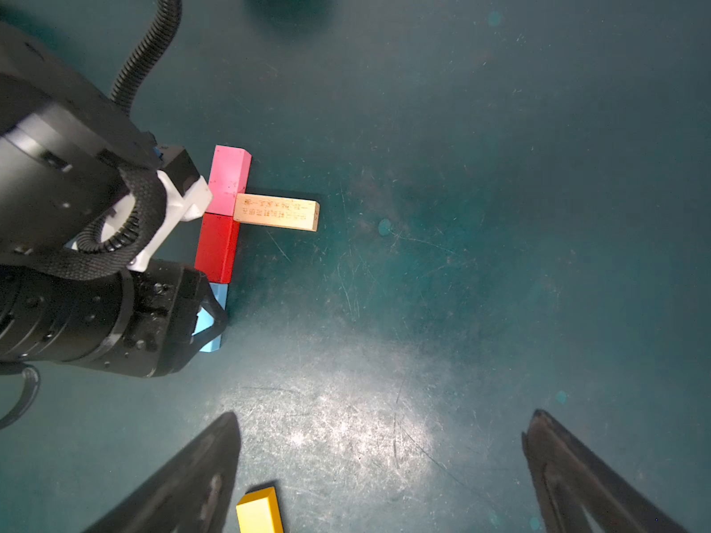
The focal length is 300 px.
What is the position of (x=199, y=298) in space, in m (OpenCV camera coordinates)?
(-0.109, 0.021, 0.219)

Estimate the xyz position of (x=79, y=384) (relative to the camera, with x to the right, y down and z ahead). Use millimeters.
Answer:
(-267, 107, 309)

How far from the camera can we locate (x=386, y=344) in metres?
0.279

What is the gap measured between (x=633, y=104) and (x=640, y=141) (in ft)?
0.112

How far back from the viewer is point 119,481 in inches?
11.73

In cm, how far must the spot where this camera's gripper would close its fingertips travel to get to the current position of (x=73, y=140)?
14.5

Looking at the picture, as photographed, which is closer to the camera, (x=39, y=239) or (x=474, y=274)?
(x=39, y=239)

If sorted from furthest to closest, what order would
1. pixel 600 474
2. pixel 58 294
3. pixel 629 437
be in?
pixel 629 437
pixel 58 294
pixel 600 474

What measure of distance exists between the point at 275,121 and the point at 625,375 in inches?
15.67

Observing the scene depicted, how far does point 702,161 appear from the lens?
10.12 inches

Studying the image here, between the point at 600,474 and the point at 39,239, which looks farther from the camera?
the point at 39,239

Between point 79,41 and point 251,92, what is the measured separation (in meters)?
0.202

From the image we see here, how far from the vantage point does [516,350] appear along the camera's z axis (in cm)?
26.6

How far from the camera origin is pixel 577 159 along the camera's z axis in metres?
0.270

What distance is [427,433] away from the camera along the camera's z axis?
0.885 ft

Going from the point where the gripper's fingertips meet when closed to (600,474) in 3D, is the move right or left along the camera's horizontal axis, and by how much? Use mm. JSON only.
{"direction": "right", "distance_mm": 50}

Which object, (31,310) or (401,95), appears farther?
(401,95)

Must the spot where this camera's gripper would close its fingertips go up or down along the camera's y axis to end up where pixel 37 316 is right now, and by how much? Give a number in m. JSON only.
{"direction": "up", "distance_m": 0.029}

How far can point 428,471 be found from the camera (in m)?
0.267

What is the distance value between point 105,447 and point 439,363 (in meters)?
0.325

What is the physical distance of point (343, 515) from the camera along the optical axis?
0.273m

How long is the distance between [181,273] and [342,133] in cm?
19.1

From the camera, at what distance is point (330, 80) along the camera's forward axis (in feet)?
0.995

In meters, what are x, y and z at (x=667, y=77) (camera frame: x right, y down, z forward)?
(0.300, -0.170, 0.265)

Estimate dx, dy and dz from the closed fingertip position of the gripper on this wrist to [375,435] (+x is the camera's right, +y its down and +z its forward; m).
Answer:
(0.013, 0.095, 0.179)

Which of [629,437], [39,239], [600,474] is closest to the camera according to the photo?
[600,474]

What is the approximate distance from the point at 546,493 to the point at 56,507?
1.408 feet
